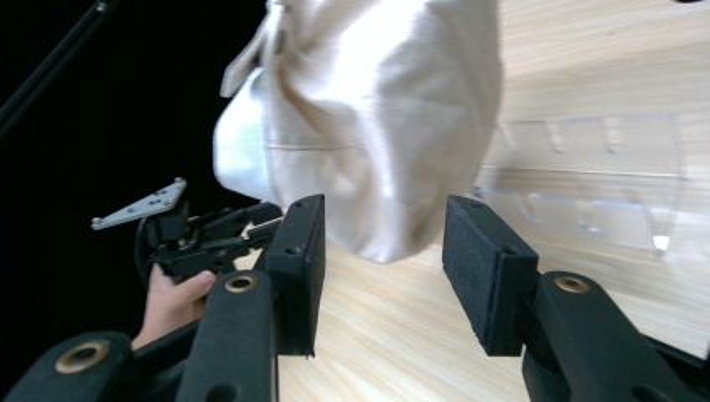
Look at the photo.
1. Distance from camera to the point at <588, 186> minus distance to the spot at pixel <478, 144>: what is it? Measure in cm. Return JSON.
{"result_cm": 6.9}
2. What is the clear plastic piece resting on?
It is resting on the light wood-grain surface.
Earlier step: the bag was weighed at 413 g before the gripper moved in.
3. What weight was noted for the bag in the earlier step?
The bag was noted as weighing 413 g.
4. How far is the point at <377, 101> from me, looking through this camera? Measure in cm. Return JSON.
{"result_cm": 16.7}
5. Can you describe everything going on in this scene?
Two black gripper jaws point toward a cream-coloured fabric bag above a pale wood-grain surface. A clear plastic piece with cut-outs lies on the right side of the surface. On the left, against a dark background, a hand holds another black device with a metal plate on it.
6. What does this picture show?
It shows a black gripper in front of a cream fabric bag, with a clear plastic piece on a light wooden surface and a hand holding another device to the left.
